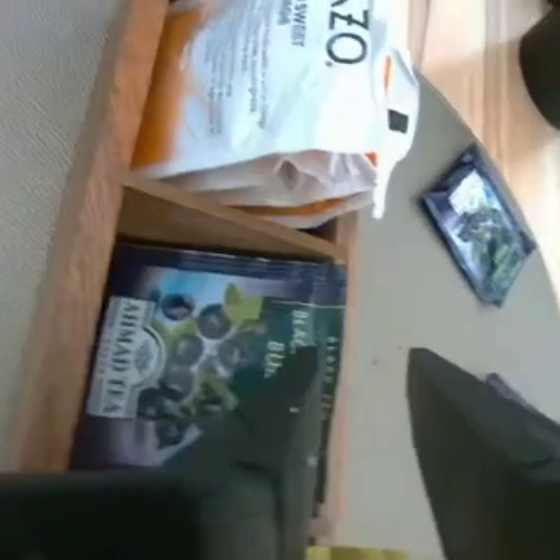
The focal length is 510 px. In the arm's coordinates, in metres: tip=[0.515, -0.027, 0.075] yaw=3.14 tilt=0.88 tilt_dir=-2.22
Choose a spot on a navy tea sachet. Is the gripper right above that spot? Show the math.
Navy tea sachet: pixel (218, 374)
Spot straight below the gripper: (211, 395)
Gap right in the image: about -0.014 m
Gap up in the image: about 0.002 m
Image right, in the arm's axes = (cos(yaw), sin(yaw)) = (cos(3.14), sin(3.14)) = (-1.000, 0.002)
Image up, in the arm's axes = (-sin(yaw), cos(yaw)) = (-0.002, -1.000)
Move = gap right * image right + gap up * image up = -0.014 * (-1.000, 0.002) + 0.002 * (-0.002, -1.000) = (0.014, -0.002) m
Target = tip + move = (0.515, -0.027) + (0.014, -0.002) = (0.529, -0.029) m
Distance to move = sqrt(0.014^2 + (-0.002)^2) = 0.014 m
Lined up (within 0.02 m)? 0.014 < 0.02, so yes
